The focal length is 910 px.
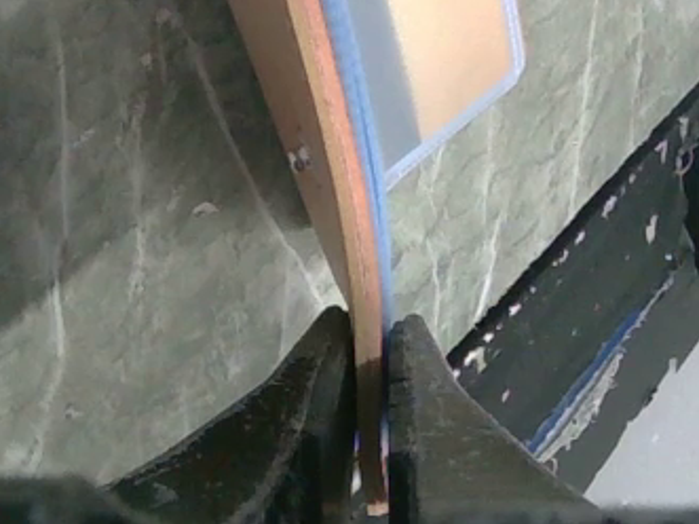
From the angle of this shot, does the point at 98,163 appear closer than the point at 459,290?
Yes

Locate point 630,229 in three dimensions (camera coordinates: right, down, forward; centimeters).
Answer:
(10.5, -1.2, 33.2)

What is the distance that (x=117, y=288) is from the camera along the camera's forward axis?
0.564ft

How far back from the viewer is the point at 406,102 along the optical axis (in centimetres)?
19.6

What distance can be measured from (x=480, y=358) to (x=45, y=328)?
0.15m

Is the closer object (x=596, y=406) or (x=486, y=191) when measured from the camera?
(x=486, y=191)

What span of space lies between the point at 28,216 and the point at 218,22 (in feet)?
0.16

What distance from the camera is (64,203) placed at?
0.16 metres

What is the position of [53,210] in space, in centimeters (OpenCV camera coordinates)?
(-5.0, -0.9, 15.8)

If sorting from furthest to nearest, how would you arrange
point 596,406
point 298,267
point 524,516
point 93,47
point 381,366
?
point 596,406 > point 298,267 > point 93,47 > point 381,366 > point 524,516

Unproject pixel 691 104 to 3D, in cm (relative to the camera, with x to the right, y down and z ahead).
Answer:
(13.5, -6.2, 34.7)

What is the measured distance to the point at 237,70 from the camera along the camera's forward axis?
0.584 feet

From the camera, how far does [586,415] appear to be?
332mm

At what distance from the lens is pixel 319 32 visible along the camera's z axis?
0.11 m

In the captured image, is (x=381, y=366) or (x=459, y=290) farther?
(x=459, y=290)

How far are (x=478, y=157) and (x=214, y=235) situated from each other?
90 mm

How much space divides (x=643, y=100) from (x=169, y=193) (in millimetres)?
200

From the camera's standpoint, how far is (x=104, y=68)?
0.16 meters

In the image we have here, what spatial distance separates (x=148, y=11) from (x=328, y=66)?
0.06 meters

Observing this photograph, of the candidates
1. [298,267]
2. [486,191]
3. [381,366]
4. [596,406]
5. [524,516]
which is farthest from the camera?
[596,406]

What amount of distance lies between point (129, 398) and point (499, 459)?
4.33 inches

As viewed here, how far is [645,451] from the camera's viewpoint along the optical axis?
1.319 feet

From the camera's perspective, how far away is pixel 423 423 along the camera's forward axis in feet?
0.32
